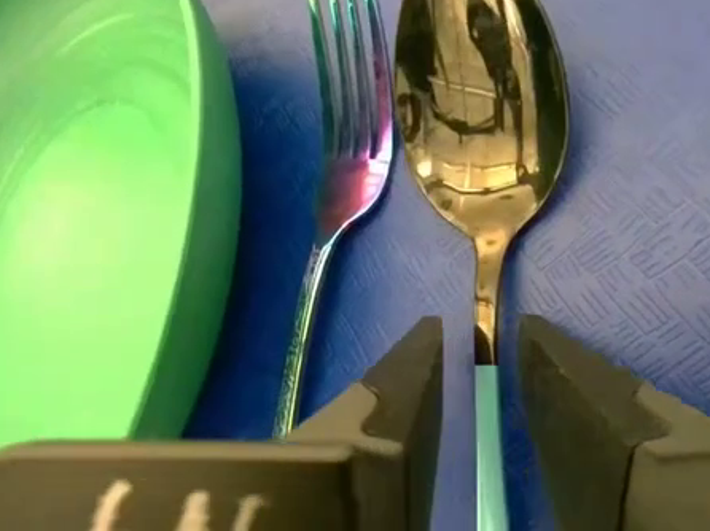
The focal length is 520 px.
Operator: What planar nudge makes the fingers point straight at the fork near column 354, row 102? Reply in plain English.
Robot: Before approaching the fork near column 354, row 102, the arm must first move 0.032m to the left and 0.043m up.
Operator: How far is the fingertip position from the light-blue handle near column 487, row 492? Reply in plain English.
Robot: The distance from the fingertips to the light-blue handle near column 487, row 492 is 0.031m.
Operator: In which lateral direction, left or right, does the green plate near column 78, row 126 sit relative to the gripper? Reply in plain English.
Robot: With respect to the fingers, the green plate near column 78, row 126 is located on the left.
Operator: What forward advance puts the fingertips level with the fork near column 354, row 102? Reply in plain English.
Robot: Only counting the approach direction, the fork near column 354, row 102 is forward of the fingertip plane by 0.053m.
Operator: Is the spoon near column 481, row 86 on the gripper's line, within 0.03m?
Robot: No
Operator: In the camera's picture, would you move the gripper up or down to point at the green plate near column 78, row 126? Reply in plain English.
Robot: To point right at the green plate near column 78, row 126, the image-frame shift for the gripper is up.
